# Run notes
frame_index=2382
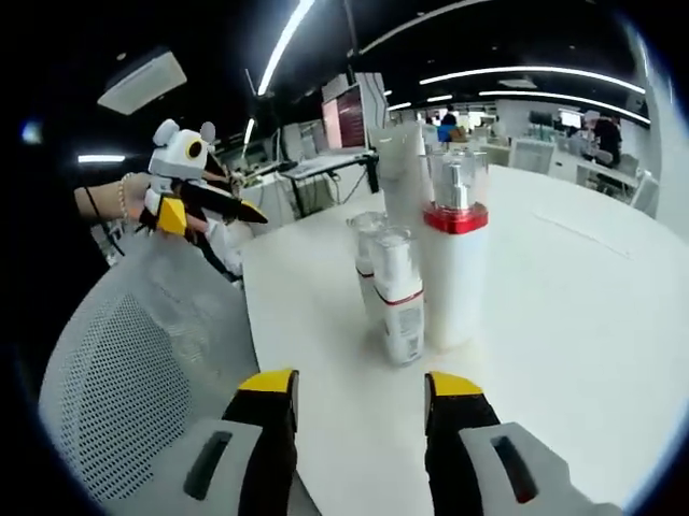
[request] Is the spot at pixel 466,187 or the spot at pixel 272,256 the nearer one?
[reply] The spot at pixel 466,187
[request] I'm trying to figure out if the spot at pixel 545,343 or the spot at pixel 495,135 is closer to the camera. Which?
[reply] The spot at pixel 545,343
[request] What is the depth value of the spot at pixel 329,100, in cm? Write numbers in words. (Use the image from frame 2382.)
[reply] Seventy-three centimetres
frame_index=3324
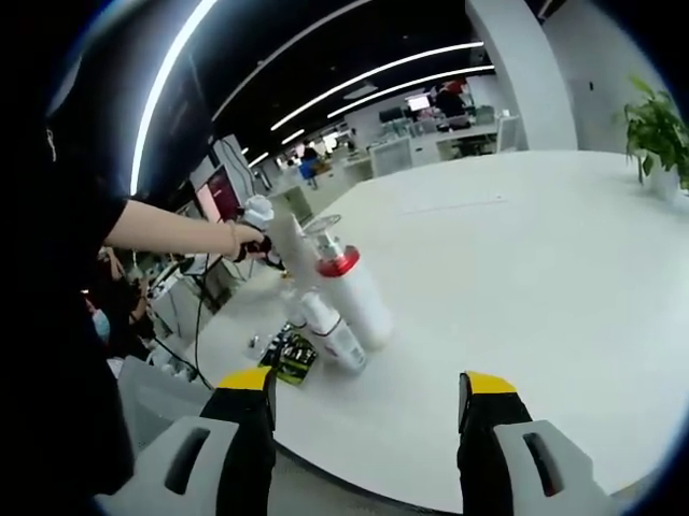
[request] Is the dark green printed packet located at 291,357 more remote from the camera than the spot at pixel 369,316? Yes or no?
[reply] Yes
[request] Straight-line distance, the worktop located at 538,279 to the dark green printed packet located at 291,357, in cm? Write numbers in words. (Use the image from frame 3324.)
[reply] Thirty-eight centimetres
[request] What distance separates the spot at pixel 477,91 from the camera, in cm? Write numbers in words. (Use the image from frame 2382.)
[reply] Three hundred fifty-four centimetres
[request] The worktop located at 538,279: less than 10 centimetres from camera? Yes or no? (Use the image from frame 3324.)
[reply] No
